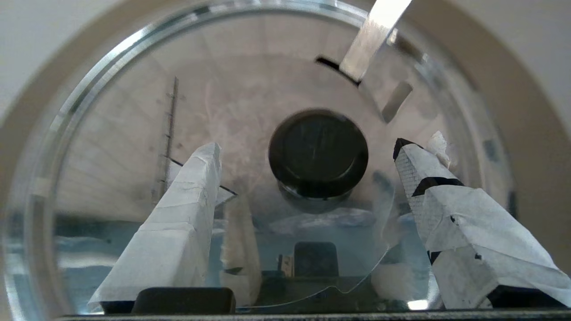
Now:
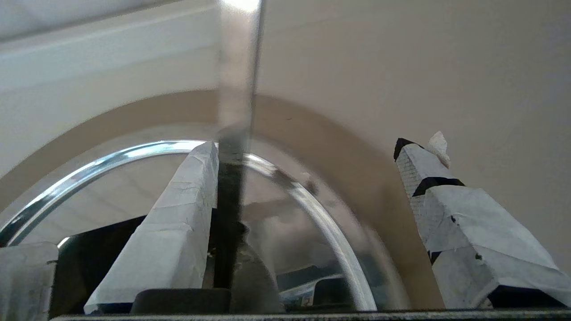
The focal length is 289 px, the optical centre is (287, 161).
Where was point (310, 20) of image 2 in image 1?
out of view
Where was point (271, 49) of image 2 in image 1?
out of view
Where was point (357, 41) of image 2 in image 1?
out of view
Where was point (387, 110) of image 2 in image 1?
out of view
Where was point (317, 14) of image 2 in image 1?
out of view
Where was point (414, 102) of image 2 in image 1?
out of view
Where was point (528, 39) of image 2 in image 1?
out of view
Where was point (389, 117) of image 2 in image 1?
out of view
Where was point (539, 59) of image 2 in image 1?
out of view
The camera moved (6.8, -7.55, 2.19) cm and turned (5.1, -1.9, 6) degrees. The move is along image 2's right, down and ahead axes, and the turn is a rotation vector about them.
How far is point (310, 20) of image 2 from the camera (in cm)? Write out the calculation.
Same point in image 1: out of view, so can't triangulate
Depth ≈ 19.5 cm
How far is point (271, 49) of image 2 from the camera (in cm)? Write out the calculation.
Same point in image 1: out of view, so can't triangulate
Depth ≈ 19.3 cm
